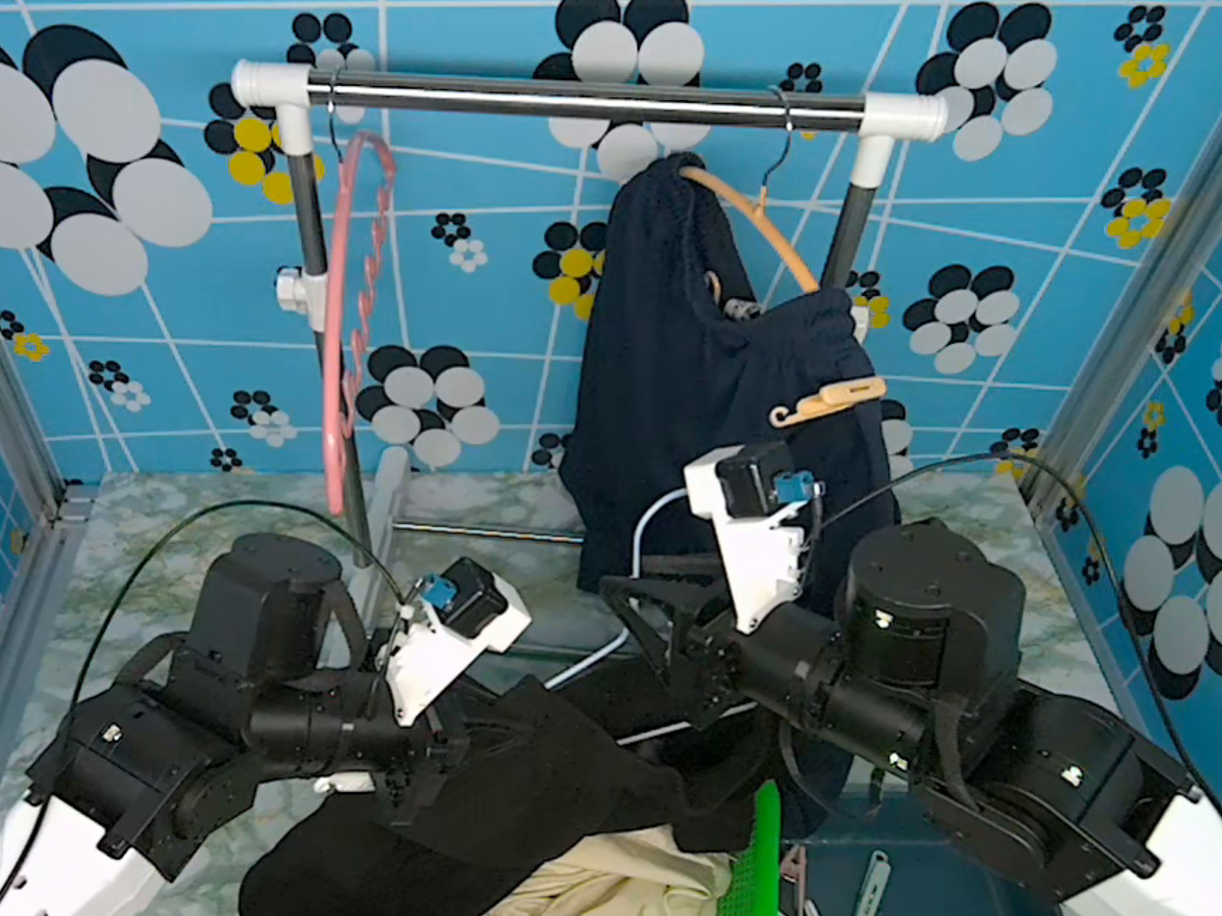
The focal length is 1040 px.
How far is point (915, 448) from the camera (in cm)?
121.6
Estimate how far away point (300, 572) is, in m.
0.516
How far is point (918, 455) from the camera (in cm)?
122.8
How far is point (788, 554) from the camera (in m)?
0.524
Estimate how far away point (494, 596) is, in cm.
54.8
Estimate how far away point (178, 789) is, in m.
0.461
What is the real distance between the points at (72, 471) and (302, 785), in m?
0.811
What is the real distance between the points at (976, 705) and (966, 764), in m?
0.040
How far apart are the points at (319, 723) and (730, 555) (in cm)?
23.2
